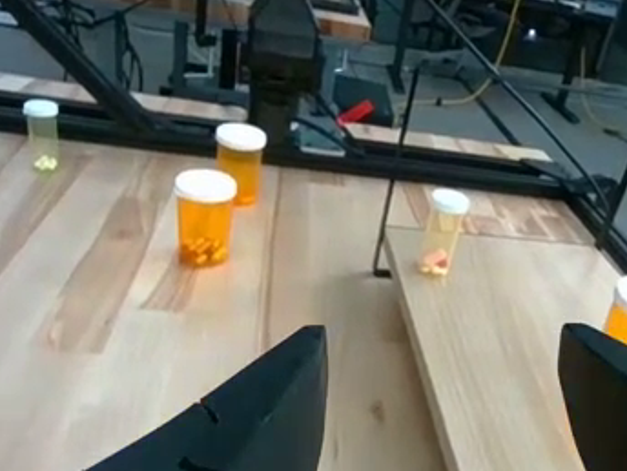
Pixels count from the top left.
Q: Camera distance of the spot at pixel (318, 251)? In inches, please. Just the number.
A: 20.8
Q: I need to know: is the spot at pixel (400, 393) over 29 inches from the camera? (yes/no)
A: No
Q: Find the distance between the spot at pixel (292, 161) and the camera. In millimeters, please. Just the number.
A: 684
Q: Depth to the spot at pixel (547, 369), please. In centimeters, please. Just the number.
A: 34.6
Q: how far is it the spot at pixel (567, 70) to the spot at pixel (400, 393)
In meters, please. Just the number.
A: 4.839
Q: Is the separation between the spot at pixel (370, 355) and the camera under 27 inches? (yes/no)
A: Yes
